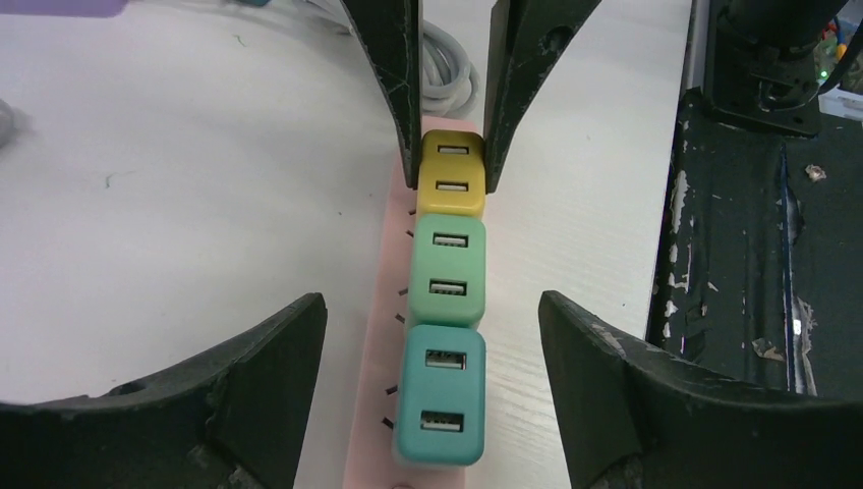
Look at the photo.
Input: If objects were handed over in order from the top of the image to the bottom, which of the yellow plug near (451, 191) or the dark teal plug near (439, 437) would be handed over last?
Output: the dark teal plug
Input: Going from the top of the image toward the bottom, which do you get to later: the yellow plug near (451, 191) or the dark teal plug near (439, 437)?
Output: the dark teal plug
